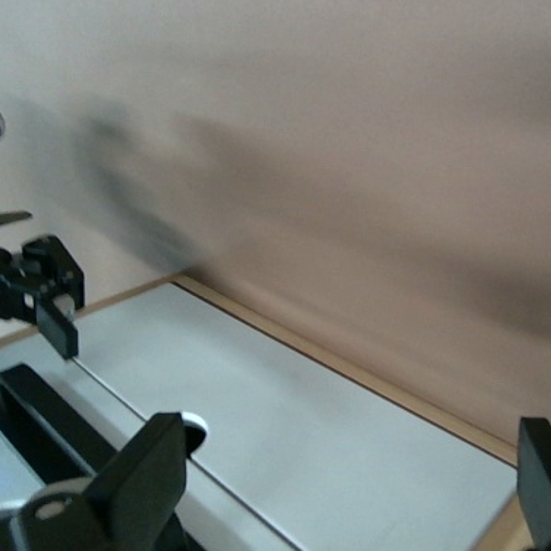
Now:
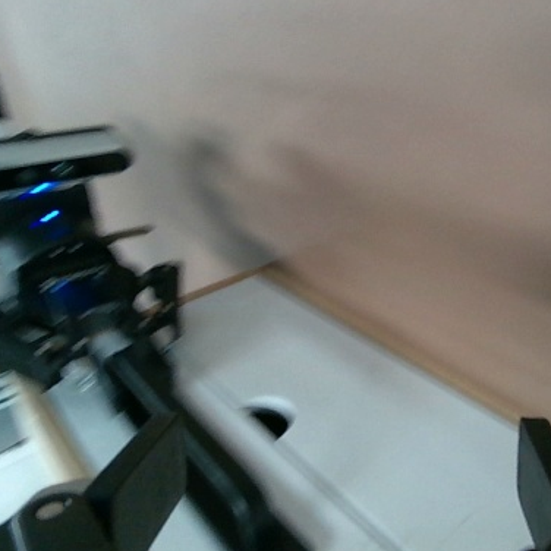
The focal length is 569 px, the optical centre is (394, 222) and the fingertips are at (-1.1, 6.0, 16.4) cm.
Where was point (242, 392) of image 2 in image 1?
[149, 404]
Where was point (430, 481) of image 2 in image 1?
[354, 490]
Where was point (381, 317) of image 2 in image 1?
[303, 323]
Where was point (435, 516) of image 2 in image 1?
[360, 526]
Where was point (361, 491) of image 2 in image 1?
[281, 504]
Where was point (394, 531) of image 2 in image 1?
[316, 545]
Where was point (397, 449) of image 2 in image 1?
[320, 458]
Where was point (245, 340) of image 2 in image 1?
[153, 350]
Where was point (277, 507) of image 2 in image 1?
[190, 527]
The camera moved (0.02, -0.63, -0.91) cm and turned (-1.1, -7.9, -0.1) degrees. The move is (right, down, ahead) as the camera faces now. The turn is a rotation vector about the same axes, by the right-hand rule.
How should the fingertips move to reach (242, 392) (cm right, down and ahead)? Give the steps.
Same point in image 1: (149, 404)
Lens distortion: small
Corrected for the turn = (149, 404) rotated by (1.1, 7.9, 0.1) degrees = (238, 383)
Disparity in y = 383 − 392 = -9 px, too small to triangulate
Depth ≈ 34.8 cm
Right of the camera = (x − centre x) × depth / focal length = (242 − 394) × 34.8 / 569 = -9.3 cm
Down from the camera = (y − centre y) × depth / focal length = (392 − 222) × 34.8 / 569 = 10.4 cm
Offset = (right, down, depth) − fingertips = (-9.3, 10.4, 34.8) − (-1.1, 6.0, 16.4) = (-8.2, 4.4, 18.4) cm
Between the fingers? no
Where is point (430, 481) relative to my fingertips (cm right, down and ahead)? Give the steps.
Same point in image 1: (354, 490)
Lens distortion: small
Corrected for the turn = (354, 490) rotated by (1.1, 7.9, 0.1) degrees = (432, 477)
Disparity in y = 477 − 481 = -4 px, too small to triangulate
Depth ≈ 27.9 cm
Right of the camera = (x − centre x) × depth / focal length = (430 − 394) × 27.9 / 569 = 1.8 cm
Down from the camera = (y − centre y) × depth / focal length = (481 − 222) × 27.9 / 569 = 12.7 cm
Offset = (right, down, depth) − fingertips = (1.8, 12.7, 27.9) − (-1.1, 6.0, 16.4) = (2.9, 6.7, 11.5) cm
Between the fingers? no
